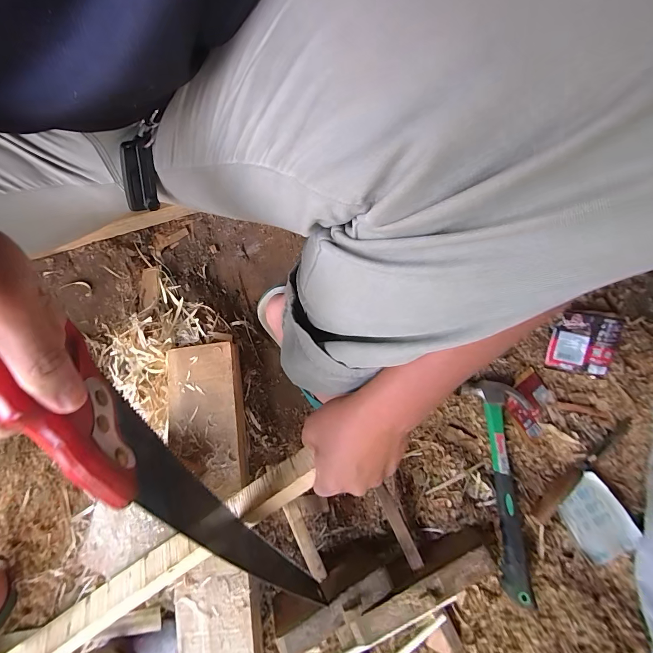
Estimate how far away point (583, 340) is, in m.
0.506
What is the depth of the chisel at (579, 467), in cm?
47.3
